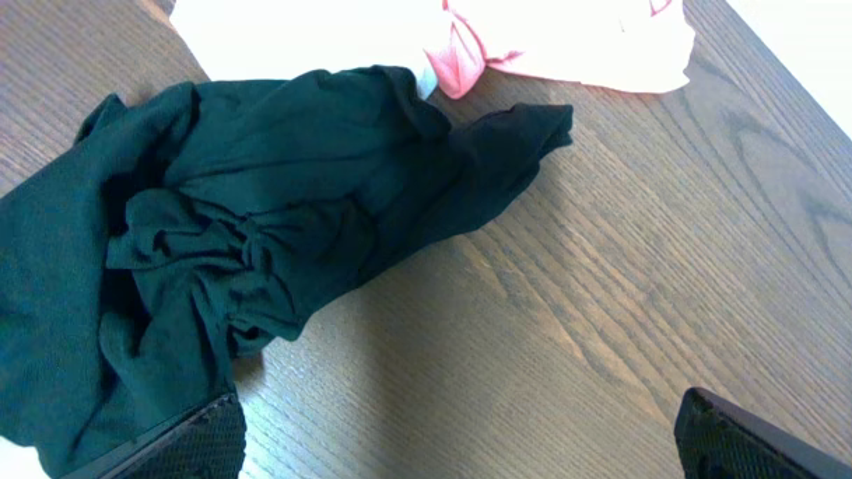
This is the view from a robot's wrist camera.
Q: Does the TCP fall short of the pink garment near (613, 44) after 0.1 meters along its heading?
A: Yes.
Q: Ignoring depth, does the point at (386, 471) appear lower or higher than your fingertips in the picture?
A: Lower.
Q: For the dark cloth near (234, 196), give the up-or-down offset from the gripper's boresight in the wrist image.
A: Up by 0.007 meters.
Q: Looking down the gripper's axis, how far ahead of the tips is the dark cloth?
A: 0.117 meters.
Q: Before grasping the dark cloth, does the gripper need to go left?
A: Yes.
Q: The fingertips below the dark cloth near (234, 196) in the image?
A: Yes.
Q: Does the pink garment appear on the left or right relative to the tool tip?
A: Right.
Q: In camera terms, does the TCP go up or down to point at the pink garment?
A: Up.
